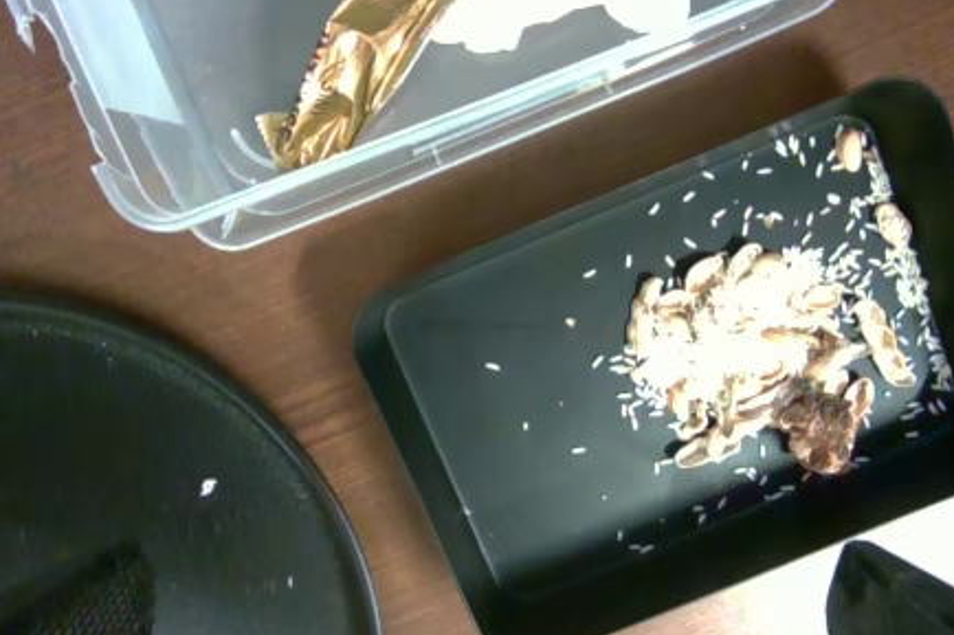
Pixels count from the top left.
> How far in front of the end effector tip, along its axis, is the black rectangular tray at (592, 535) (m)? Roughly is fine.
0.21
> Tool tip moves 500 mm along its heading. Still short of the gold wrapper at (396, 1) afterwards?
no
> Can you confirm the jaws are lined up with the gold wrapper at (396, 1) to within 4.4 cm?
no
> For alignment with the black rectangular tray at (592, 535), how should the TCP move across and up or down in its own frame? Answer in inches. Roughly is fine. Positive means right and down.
[2, 7]
